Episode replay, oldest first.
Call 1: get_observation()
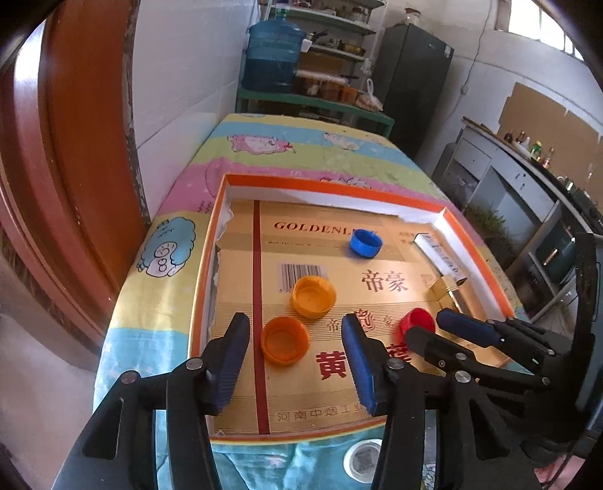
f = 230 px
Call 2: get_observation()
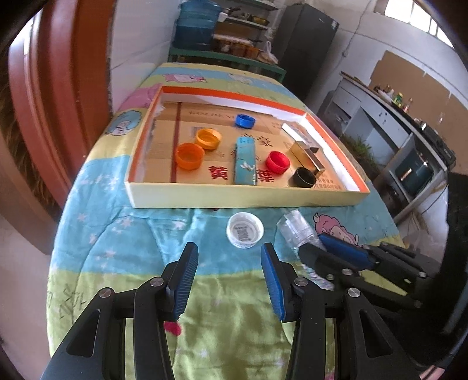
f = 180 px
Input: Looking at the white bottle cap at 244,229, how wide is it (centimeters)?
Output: 3.1 cm
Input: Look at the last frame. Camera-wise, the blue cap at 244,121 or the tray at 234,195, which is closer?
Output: The tray
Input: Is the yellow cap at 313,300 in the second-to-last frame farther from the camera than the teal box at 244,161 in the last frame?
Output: No
